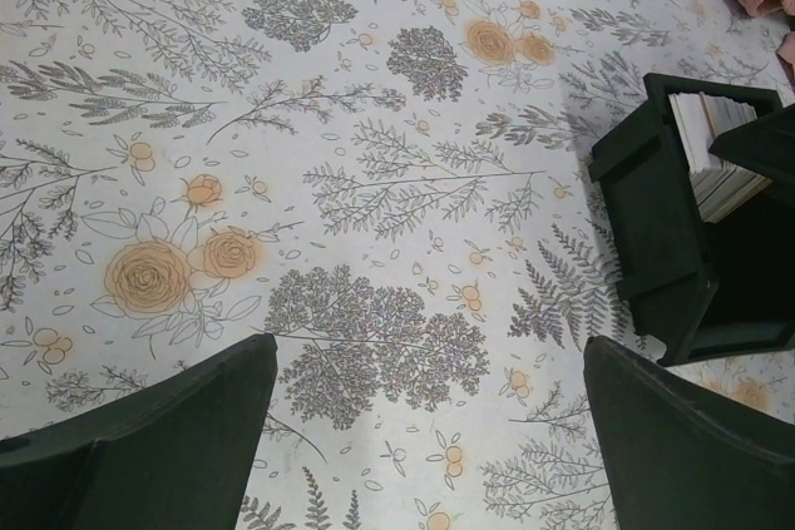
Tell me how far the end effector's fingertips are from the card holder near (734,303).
328 millimetres
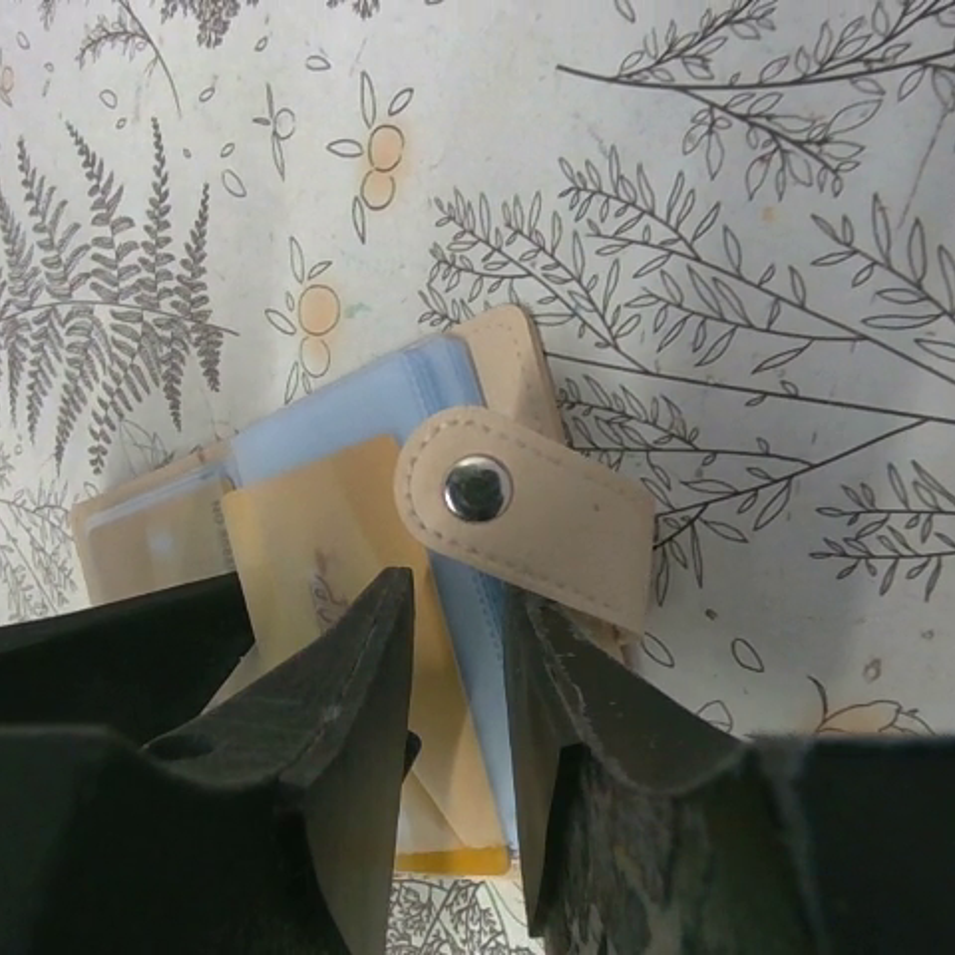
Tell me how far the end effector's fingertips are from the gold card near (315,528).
40 millimetres
